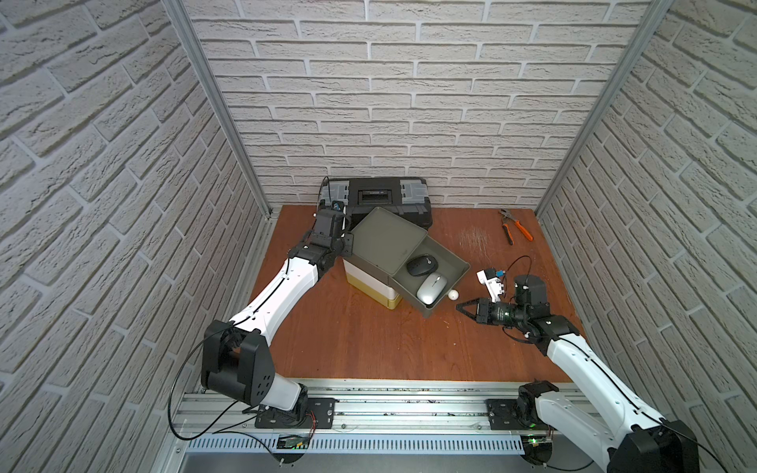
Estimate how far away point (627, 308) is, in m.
0.81
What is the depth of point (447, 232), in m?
1.17
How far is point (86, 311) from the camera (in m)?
0.52
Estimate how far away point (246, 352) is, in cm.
41.8
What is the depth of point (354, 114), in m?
0.94
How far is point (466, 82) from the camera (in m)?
0.86
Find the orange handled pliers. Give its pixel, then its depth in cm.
(505, 222), 119.7 cm
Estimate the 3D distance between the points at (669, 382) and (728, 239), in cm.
36.8
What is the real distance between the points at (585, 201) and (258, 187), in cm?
121.6
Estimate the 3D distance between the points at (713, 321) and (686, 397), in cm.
19.9
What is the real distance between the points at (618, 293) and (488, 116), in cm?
67.1
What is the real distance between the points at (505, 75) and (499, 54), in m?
0.07
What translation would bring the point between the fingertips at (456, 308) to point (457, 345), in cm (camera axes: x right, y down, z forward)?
2.5, 13.6, 8.9
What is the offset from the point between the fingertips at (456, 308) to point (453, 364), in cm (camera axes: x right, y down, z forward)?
0.3, 17.9, 5.4
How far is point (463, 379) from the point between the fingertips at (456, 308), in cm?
21.6
